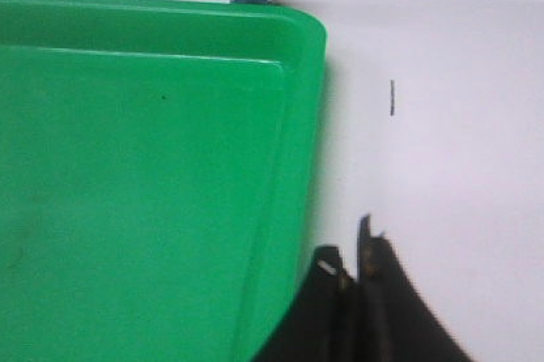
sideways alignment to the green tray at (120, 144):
Left: 12.3 cm.
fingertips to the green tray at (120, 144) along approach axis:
22.0 cm.
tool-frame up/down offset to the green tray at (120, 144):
Down: 6.4 cm.
